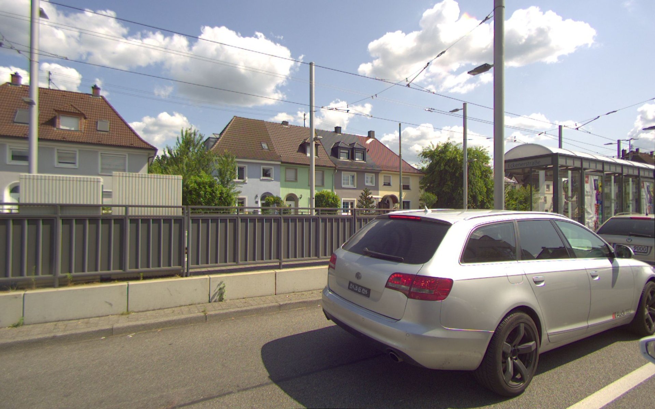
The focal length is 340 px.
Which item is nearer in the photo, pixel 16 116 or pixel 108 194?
pixel 108 194

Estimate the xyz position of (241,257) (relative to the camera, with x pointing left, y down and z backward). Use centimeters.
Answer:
(136, 74, -511)

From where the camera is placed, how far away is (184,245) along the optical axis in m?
4.76

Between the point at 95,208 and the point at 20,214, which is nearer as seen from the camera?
the point at 20,214

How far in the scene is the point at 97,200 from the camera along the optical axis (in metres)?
4.42

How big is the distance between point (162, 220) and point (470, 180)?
131 feet

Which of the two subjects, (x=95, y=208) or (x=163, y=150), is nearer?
(x=95, y=208)

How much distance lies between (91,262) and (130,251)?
1.40 feet

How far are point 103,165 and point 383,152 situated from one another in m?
29.7

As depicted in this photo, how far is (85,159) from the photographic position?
25204 millimetres

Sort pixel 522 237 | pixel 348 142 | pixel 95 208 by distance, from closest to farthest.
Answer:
pixel 522 237
pixel 95 208
pixel 348 142

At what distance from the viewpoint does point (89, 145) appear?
25.2 m

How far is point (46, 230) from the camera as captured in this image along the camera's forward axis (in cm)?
393

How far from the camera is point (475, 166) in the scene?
3939cm

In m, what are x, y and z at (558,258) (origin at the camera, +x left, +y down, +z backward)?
(-2.11, 0.45, -3.10)

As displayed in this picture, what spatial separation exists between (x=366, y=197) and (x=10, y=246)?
1222 inches

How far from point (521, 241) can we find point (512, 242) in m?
0.08

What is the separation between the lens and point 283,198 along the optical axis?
33420mm

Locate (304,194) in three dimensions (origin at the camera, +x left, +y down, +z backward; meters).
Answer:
(2.61, -1.25, -34.53)

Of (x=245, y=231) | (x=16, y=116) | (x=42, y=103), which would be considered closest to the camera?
(x=245, y=231)

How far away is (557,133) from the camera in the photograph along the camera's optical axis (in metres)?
29.3

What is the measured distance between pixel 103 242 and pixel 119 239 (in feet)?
0.58

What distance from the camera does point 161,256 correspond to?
4541 millimetres
